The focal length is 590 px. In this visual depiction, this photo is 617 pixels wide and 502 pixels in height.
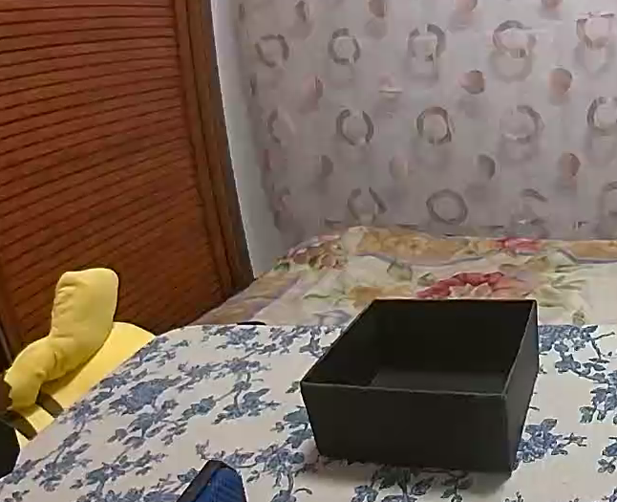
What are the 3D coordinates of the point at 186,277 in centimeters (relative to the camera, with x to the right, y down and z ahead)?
(-30.6, 6.1, 144.7)

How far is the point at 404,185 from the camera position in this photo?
91.23 inches

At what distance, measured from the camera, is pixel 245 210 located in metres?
2.616

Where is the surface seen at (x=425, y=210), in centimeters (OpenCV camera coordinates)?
(46.3, -16.1, 231.6)

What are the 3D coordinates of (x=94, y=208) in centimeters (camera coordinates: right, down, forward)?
(-45.1, -9.1, 116.6)

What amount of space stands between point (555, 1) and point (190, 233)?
1492 mm

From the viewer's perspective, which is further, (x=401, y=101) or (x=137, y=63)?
(x=401, y=101)

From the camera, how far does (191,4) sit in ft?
4.703

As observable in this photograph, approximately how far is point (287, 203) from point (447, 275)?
126.5 cm

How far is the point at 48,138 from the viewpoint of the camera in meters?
1.049

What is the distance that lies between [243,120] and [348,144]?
0.487 metres

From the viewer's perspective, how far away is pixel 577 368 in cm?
39.8

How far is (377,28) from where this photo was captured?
2.172 meters

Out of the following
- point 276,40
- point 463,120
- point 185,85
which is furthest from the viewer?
point 276,40

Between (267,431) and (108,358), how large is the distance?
0.459 m

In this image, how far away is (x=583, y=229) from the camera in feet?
6.795

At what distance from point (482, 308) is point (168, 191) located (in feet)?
3.623

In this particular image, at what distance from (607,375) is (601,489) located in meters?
0.126

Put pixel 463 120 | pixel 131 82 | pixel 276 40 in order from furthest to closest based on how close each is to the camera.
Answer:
pixel 276 40 > pixel 463 120 > pixel 131 82

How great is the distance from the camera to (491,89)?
6.779 ft

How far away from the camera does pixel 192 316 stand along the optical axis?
4.767 ft

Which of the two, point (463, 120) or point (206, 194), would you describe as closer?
point (206, 194)

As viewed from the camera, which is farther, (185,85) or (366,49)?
(366,49)
